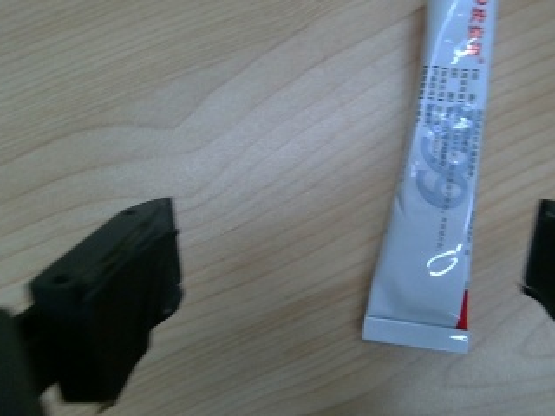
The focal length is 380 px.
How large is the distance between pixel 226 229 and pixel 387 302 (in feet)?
0.192

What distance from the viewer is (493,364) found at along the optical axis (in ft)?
0.385

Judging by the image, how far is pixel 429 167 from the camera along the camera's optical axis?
0.108 m

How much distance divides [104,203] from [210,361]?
0.215 feet

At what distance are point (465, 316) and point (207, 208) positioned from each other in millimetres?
92

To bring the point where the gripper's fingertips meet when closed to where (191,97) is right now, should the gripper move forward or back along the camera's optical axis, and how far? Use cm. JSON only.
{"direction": "forward", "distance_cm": 2.1}

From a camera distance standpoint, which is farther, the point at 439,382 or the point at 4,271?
the point at 4,271

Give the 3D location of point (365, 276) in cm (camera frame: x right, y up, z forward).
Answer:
(2.9, -2.3, 12.4)

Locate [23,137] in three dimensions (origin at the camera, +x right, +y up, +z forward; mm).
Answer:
(-89, 25, 141)

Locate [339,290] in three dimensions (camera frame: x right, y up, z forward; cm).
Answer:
(2.1, -2.8, 12.5)

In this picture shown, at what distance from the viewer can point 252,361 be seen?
0.422 ft

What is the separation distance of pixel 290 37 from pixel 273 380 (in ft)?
0.383

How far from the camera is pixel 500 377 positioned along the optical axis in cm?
11.7

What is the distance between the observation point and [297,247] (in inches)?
5.00

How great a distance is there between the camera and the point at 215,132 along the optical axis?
0.431ft

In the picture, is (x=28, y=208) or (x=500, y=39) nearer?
(x=500, y=39)

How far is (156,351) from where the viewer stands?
0.436 ft

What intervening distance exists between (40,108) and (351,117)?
109mm

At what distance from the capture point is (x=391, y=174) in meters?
0.123

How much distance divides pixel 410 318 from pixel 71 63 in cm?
14.5

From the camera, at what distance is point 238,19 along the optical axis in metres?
0.131

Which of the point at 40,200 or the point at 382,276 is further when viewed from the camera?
the point at 40,200

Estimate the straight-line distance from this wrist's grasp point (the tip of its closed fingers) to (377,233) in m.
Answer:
0.017

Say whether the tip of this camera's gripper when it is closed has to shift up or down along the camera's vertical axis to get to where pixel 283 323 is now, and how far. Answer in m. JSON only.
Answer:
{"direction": "down", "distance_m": 0.031}

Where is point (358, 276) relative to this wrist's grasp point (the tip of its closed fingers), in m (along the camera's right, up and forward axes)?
(0.006, -0.015, 0.012)
